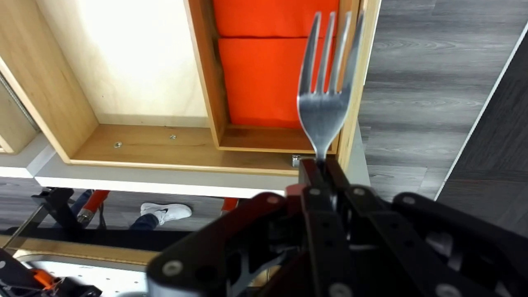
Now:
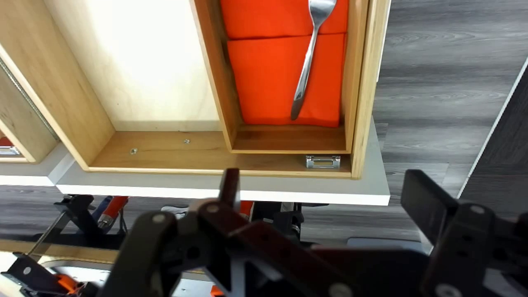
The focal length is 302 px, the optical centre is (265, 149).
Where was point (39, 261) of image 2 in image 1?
[15, 255]
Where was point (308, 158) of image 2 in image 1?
[295, 157]
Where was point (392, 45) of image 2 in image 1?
[377, 50]
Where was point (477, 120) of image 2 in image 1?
[454, 127]
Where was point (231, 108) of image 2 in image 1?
[219, 105]
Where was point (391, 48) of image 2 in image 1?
[376, 53]
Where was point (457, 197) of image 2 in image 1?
[434, 200]
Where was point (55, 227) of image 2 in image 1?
[32, 221]
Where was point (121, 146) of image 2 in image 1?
[105, 139]
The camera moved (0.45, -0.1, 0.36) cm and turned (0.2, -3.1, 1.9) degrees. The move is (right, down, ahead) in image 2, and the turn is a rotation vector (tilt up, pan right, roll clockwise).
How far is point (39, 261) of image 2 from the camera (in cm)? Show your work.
In image 1: (15, 255)
Lens distortion: small
Corrected for the turn = (15, 255) rotated by (-0.2, 3.1, -1.9) degrees = (45, 259)
Disparity in x = 45 - 39 = 6 px, too small to triangulate
Depth by eye: about 42.6 cm
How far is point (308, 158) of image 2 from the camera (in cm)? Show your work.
In image 1: (295, 157)
Lens distortion: small
Corrected for the turn = (295, 157) rotated by (-0.2, 3.1, -1.9) degrees = (312, 157)
Disparity in x = 312 - 308 = 4 px, too small to triangulate
Depth by eye: about 37.5 cm
